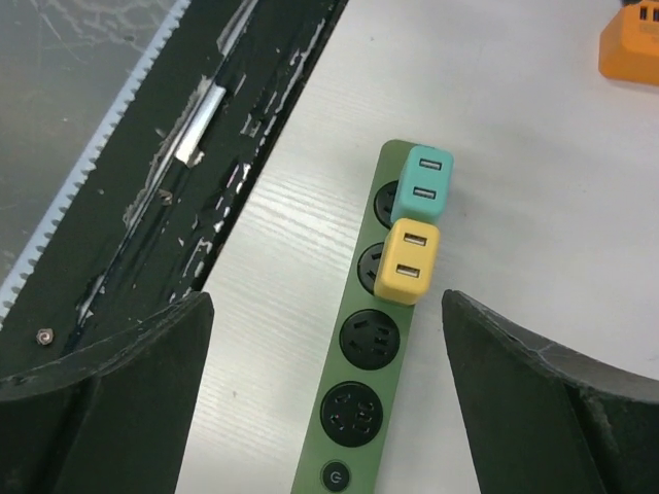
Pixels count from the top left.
<question>If a tape measure were stretched from the green strip to the teal USB plug seen at [426, 172], which way would it unroll in the image, left or right?</question>
<answer>right</answer>
<question>If you scanned the image starting at its right edge, which would you reach last, the teal USB plug seen at [426, 172] or the green strip?</question>
<answer>the green strip</answer>
<question>If the robot collected items in top-down order as shown in the photo, which of the socket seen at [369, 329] or the teal USB plug seen at [426, 172] would be collected earlier?</question>
<answer>the teal USB plug</answer>
